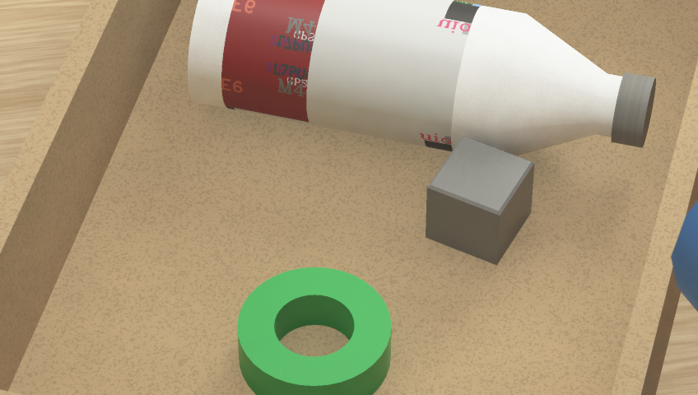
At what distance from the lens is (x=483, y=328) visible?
3.747 feet

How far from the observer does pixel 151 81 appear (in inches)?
48.71

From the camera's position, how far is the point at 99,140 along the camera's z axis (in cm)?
118.1

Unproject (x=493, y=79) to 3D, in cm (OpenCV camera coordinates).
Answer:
(6.0, -4.9, 116.0)

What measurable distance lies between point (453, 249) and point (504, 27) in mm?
95

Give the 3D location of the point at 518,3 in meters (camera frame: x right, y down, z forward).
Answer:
(0.076, -0.088, 1.270)

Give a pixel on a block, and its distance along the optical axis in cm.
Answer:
[479, 200], 114.5 cm

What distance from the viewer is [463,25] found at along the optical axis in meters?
1.170

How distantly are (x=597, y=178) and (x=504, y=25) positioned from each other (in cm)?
8.1

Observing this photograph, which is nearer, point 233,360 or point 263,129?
point 233,360

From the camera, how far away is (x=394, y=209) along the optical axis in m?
1.186

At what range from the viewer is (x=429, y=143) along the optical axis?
1.186m

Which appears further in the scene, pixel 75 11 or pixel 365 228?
pixel 75 11

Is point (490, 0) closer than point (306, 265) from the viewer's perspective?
No

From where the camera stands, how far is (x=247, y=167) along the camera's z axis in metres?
1.202

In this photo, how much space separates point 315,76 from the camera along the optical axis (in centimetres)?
117.5

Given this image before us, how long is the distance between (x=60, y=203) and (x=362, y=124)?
0.134 meters

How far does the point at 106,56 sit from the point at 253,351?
0.147 meters
